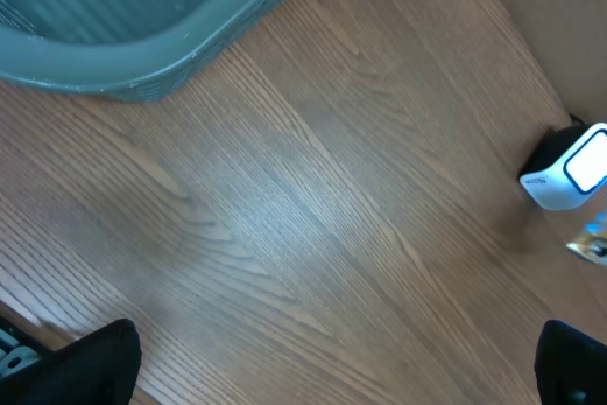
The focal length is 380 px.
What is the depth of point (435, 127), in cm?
54.1
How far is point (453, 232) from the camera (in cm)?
56.0
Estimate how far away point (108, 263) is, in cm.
39.6
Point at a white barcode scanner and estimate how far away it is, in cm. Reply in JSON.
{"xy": [577, 159], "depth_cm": 54.9}
